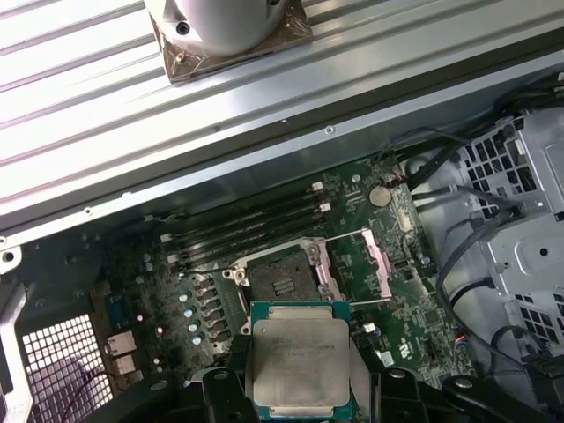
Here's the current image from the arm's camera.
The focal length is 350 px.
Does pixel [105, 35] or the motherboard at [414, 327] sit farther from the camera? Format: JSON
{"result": "pixel [105, 35]"}
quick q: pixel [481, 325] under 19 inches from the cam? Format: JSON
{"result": true}
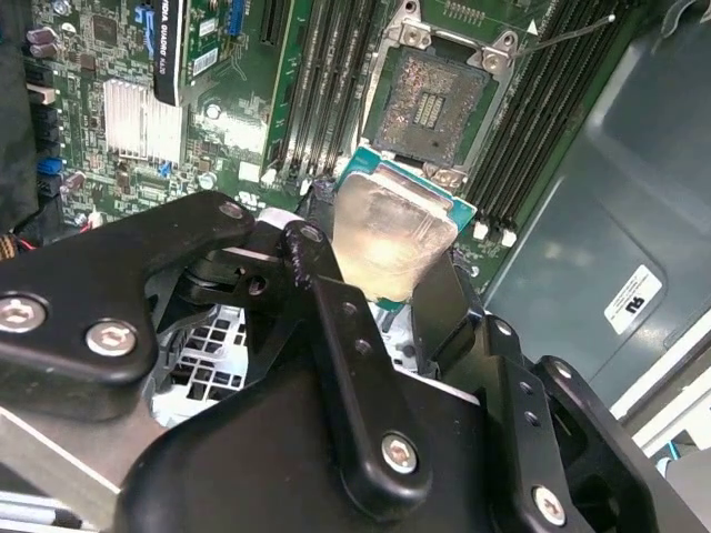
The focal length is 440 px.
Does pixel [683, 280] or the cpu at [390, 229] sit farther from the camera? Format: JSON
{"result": "pixel [683, 280]"}
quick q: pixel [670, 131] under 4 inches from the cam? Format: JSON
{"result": false}
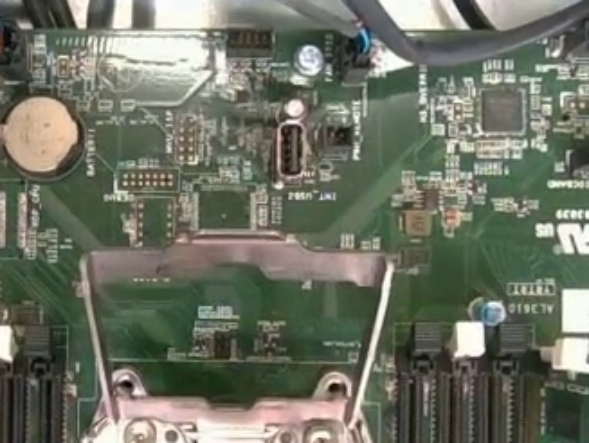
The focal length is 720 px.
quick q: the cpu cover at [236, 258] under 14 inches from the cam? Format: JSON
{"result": true}
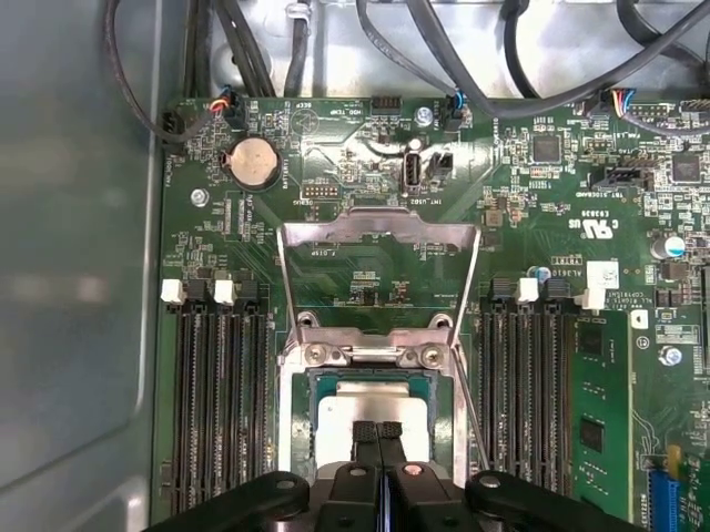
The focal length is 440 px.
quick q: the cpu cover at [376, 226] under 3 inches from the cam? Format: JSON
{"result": false}
